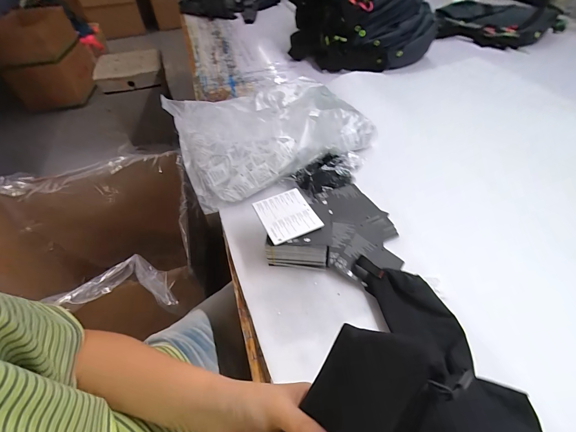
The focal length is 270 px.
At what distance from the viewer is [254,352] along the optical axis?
40.0 cm

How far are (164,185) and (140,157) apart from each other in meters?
0.12

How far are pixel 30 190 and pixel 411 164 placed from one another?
1.60 metres

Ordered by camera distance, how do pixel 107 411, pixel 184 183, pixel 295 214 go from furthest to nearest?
pixel 184 183 → pixel 295 214 → pixel 107 411

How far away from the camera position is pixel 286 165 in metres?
0.59

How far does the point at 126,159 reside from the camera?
953 mm

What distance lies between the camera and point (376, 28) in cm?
103.4

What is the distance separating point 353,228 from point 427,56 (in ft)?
3.48

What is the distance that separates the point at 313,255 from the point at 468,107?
1216 mm

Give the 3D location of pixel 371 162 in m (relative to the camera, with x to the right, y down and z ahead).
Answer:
(0.448, -0.290, 1.469)

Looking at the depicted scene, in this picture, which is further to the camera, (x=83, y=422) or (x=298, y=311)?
(x=298, y=311)

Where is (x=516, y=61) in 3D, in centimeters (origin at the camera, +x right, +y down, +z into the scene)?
(96.5, -65.1, 115.5)

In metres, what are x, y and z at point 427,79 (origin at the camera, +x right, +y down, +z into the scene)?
(0.583, -0.572, 1.142)

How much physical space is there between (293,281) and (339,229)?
12.4 centimetres

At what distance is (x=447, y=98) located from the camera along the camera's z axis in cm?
120.2

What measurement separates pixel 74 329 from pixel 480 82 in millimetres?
1538

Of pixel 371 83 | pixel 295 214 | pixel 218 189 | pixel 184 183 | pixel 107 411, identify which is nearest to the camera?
pixel 107 411

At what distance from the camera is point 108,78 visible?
182.1cm

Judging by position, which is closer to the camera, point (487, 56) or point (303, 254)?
point (303, 254)

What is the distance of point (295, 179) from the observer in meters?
0.59

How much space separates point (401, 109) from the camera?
48.18 inches

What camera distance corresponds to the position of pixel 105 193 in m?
0.92

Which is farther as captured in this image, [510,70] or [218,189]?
[510,70]
